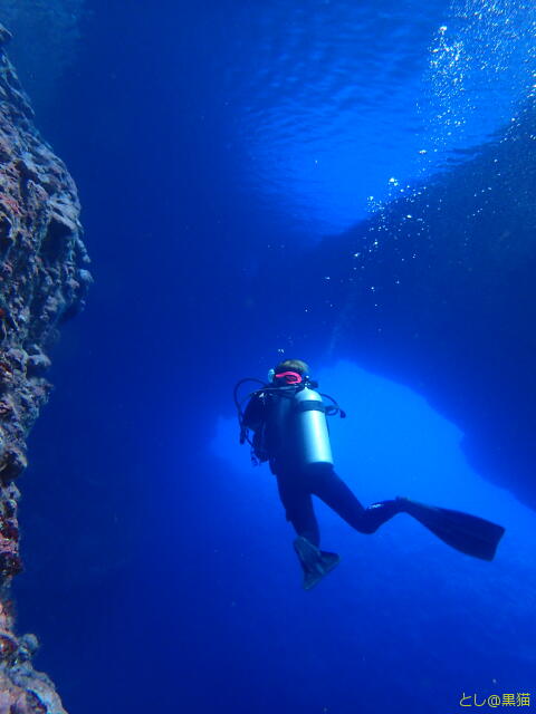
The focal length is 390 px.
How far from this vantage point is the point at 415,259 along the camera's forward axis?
13070 mm

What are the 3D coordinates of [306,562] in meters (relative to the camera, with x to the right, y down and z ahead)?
(0.41, 2.21, 4.24)

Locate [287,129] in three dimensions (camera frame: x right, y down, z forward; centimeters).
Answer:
(52, -605, 1051)

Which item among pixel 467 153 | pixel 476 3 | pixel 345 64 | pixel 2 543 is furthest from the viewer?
pixel 467 153

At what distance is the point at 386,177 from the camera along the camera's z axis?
11.4 meters

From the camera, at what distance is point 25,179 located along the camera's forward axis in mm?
4285

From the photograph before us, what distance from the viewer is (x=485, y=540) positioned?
4.52 meters

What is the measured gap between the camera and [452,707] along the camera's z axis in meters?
13.8

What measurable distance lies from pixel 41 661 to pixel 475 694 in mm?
15850

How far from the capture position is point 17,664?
3727mm

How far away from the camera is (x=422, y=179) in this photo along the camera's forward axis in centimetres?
1106

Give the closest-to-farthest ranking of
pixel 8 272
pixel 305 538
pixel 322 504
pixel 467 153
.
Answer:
pixel 8 272 < pixel 305 538 < pixel 467 153 < pixel 322 504

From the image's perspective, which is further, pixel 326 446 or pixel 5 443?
pixel 326 446

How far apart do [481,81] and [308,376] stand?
7.84 m

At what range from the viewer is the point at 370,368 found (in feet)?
66.5

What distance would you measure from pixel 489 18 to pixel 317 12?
317 cm

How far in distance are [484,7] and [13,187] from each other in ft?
27.9

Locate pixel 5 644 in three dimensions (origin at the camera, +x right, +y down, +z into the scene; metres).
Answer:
(-2.01, 2.19, 3.01)

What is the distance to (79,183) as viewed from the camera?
1312 centimetres

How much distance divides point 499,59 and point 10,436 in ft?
35.0

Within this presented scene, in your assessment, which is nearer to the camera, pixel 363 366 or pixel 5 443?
pixel 5 443

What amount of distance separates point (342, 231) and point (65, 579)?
1628 centimetres

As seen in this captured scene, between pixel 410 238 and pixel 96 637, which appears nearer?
pixel 410 238
